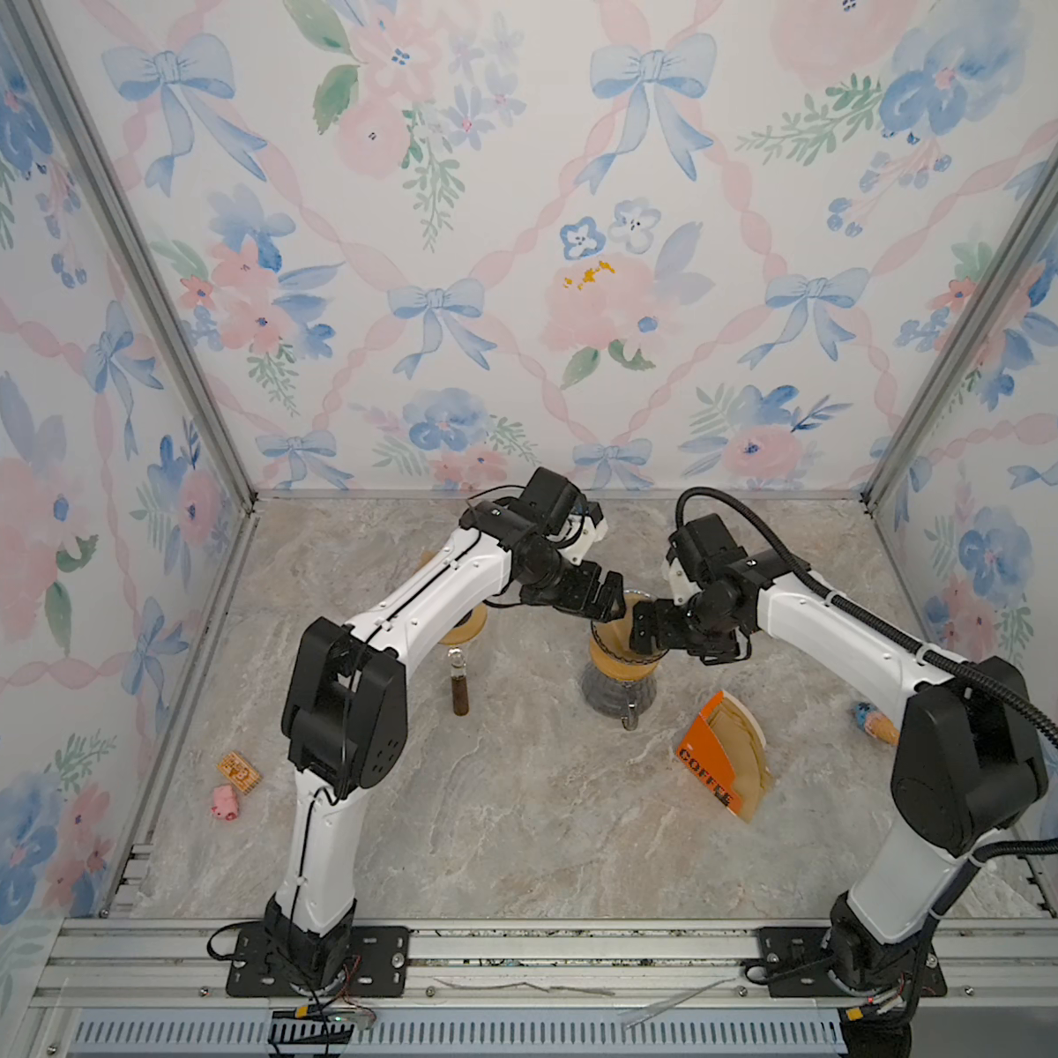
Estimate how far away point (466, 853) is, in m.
0.837
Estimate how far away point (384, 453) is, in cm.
122.1
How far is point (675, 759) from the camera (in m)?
0.915
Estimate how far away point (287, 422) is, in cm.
115.6
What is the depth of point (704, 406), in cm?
114.6
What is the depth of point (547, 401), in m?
1.139
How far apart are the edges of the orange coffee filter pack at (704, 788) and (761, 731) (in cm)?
10.8
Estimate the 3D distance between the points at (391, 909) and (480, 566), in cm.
46.3
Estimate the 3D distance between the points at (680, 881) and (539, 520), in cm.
48.5
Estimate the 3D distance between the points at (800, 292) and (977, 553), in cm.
48.3
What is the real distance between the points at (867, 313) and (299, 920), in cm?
111.1
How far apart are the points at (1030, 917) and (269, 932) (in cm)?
88.5
